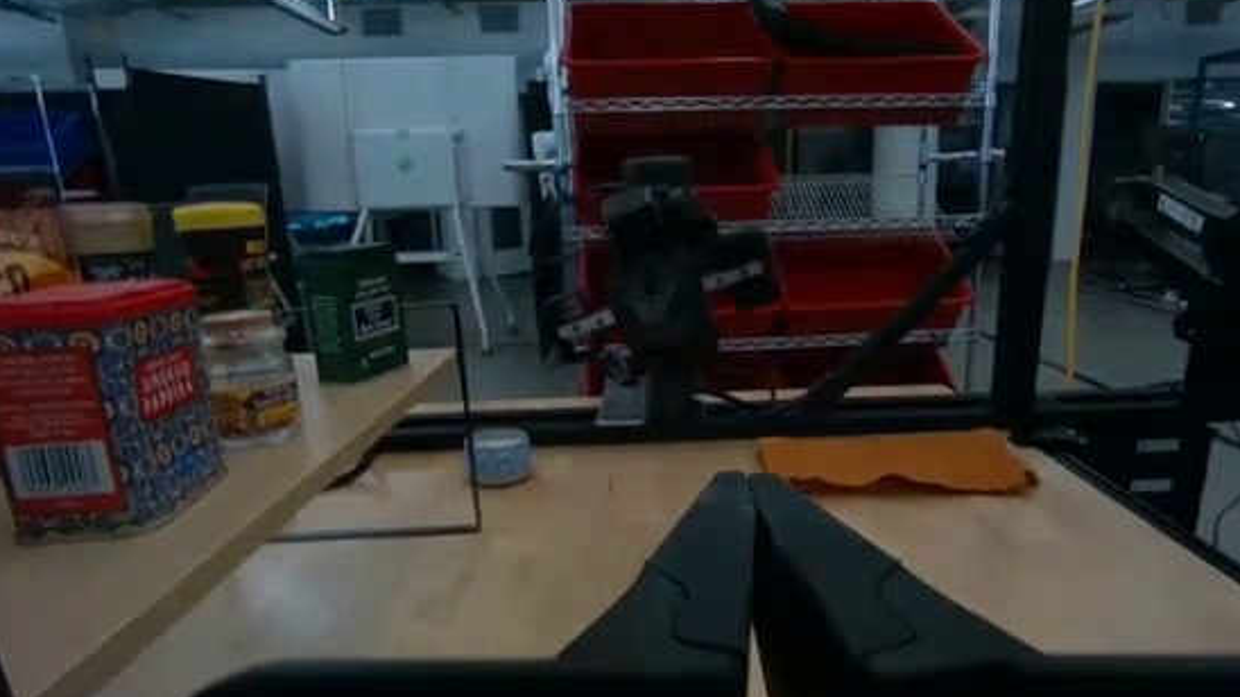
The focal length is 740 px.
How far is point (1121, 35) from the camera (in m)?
4.326
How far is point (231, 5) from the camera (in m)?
4.184
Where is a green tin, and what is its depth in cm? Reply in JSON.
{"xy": [347, 272], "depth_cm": 43.4}
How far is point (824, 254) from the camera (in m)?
2.166
